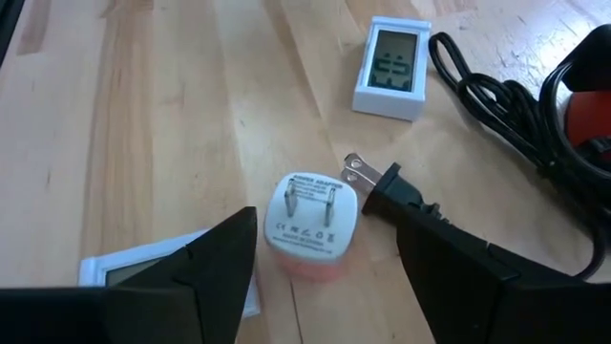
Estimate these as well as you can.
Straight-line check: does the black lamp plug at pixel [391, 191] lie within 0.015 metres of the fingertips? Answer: No.
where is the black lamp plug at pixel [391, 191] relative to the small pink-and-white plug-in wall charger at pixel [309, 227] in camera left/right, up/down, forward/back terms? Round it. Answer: Right by 0.03 metres / up by 0.01 metres / forward by 0.02 metres.
